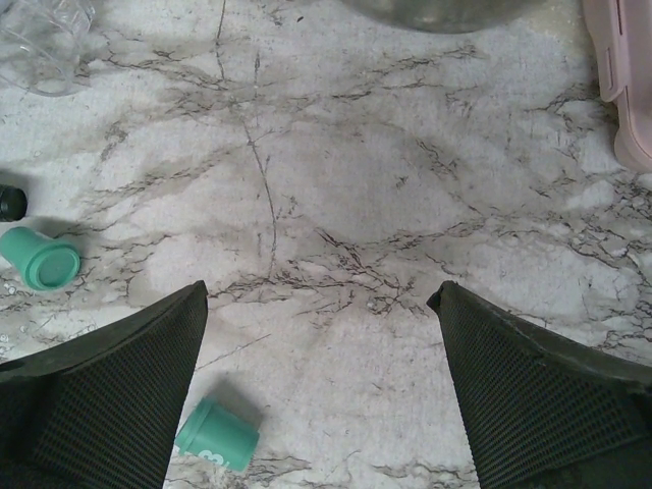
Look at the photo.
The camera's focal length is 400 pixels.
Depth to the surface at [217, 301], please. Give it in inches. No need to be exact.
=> 11 inches.
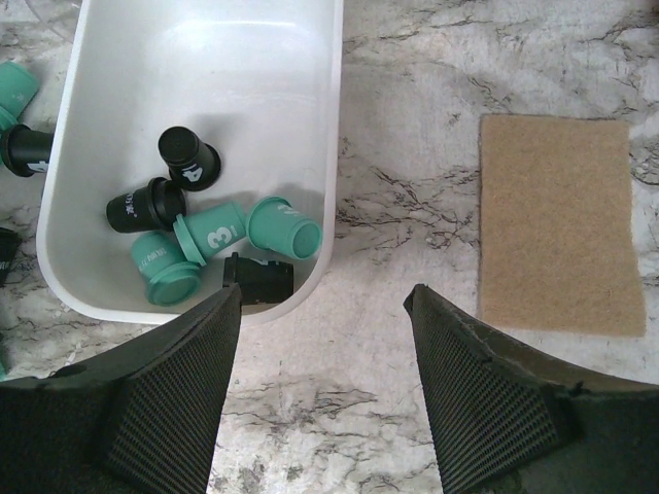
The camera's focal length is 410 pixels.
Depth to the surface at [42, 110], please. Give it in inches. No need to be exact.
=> 12 inches.
